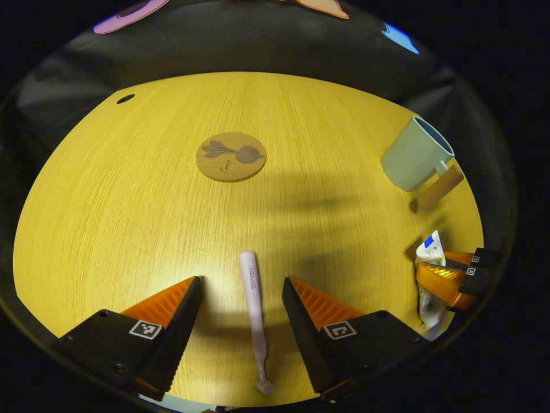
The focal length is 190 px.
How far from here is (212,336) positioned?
0.117 metres

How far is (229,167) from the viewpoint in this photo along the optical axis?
0.650ft

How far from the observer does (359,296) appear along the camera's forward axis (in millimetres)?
158

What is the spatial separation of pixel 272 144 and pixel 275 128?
0.141 feet

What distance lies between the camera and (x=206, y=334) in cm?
11.7

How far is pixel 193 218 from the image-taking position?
168 millimetres

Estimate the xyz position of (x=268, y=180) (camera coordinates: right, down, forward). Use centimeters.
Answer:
(-0.6, -3.3, 20.3)

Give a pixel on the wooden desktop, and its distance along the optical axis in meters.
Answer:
[116,218], 0.150 meters

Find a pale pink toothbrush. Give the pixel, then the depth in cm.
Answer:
(254, 298), 13.4 cm

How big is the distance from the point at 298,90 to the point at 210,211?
37.7 centimetres

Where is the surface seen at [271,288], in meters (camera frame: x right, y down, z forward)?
(-0.001, 0.082, 0.149)

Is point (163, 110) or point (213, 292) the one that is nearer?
point (213, 292)

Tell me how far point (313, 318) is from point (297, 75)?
1.989 feet

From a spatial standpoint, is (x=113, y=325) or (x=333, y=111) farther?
(x=333, y=111)

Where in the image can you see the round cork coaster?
(231,156)

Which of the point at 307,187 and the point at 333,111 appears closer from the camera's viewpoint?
the point at 307,187

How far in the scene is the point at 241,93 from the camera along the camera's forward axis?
29.9 centimetres

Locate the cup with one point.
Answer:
(416, 154)

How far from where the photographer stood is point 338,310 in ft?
0.307

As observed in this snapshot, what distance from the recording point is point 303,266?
0.164 meters

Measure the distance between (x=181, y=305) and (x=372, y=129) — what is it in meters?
0.422
